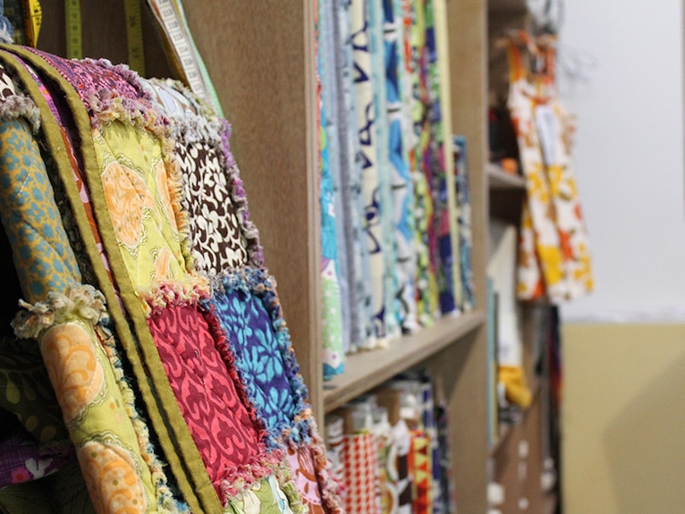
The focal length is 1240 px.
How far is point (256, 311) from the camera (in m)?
1.177
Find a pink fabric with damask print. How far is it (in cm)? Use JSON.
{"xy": [205, 390], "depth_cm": 104.5}
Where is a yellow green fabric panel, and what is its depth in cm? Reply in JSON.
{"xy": [140, 204], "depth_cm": 104.7}
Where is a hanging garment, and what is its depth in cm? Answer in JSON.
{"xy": [545, 191], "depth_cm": 279.1}
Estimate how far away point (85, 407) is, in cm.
90.6
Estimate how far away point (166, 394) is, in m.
0.981
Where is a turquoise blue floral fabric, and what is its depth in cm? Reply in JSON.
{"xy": [260, 346], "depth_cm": 116.3}
